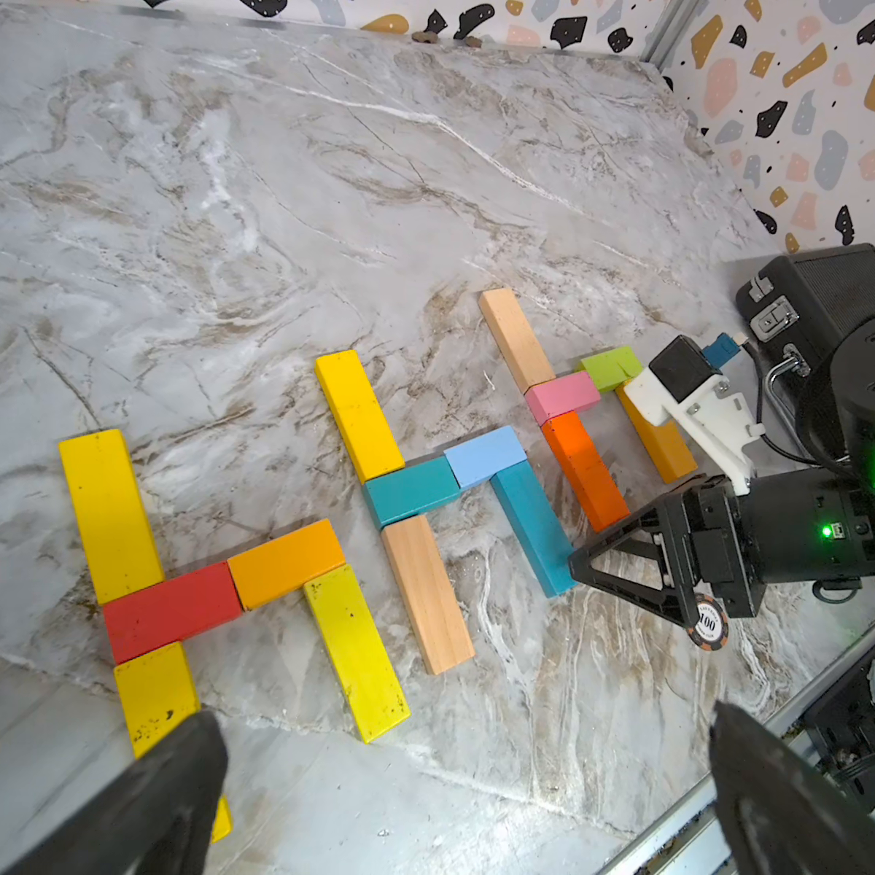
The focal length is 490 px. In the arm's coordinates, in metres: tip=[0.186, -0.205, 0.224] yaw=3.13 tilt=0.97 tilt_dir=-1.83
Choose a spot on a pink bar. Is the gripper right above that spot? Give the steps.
Pink bar: at (561, 393)
Going straight down, the gripper lands at: (333, 722)
Offset right in the image ≈ 0.154 m
Offset up in the image ≈ 0.224 m
Image right, in the arm's axes = (cos(yaw), sin(yaw)) = (cos(3.13), sin(3.13)) = (-1.000, 0.012)
Image up, in the arm's axes = (-sin(yaw), cos(yaw)) = (-0.012, -1.000)
Move = offset right · image right + offset up · image up = 0.154 · (-1.000, 0.012) + 0.224 · (-0.012, -1.000) = (-0.157, -0.222) m
New position = tip + move = (0.186, -0.205) + (-0.157, -0.222) = (0.029, -0.427) m
Length of the move = √((-0.157)² + (-0.222)²) = 0.272 m
Lined up (within 0.02 m)? 0.272 ≥ 0.02, so no
